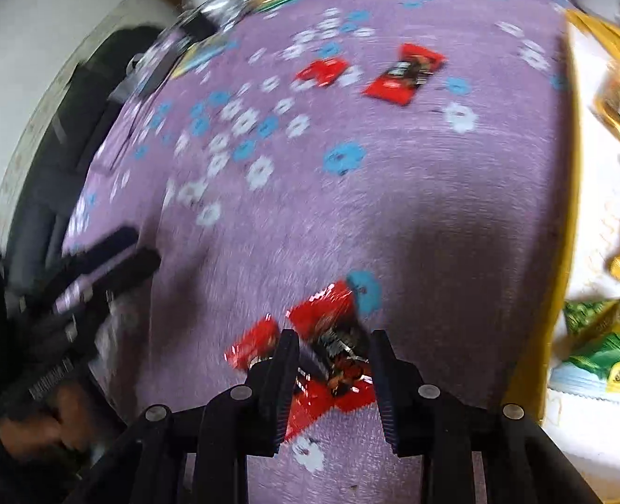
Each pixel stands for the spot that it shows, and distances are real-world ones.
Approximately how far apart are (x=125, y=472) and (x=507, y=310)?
16.4cm

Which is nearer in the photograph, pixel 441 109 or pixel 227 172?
pixel 441 109

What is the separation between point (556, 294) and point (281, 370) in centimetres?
11.3

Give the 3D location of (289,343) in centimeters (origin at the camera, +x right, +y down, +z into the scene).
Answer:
(-0.8, 3.5, 10.7)

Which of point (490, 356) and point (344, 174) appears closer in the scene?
point (490, 356)

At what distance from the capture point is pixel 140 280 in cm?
14.6

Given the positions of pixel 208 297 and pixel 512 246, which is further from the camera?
pixel 208 297

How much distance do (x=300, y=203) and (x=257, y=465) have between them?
17.1cm

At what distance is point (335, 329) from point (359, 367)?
0.073 feet

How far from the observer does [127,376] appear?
0.213 meters

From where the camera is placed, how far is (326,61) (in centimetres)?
21.1

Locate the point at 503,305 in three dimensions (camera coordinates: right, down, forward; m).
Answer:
(0.095, 0.026, 0.118)

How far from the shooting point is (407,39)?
192mm

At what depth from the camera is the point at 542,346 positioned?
8.3cm

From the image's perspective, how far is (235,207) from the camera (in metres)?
0.208

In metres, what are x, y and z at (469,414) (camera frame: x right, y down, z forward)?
(0.047, 0.048, 0.066)

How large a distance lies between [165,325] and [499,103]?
29.7 centimetres

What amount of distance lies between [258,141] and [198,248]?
97 mm

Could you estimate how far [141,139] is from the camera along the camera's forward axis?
33.1 centimetres

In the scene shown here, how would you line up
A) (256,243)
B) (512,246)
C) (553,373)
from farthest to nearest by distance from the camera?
(256,243), (512,246), (553,373)

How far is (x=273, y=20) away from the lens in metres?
0.290

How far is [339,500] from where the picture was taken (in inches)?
4.56

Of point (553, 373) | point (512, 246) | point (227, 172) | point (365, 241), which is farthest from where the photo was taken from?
point (227, 172)
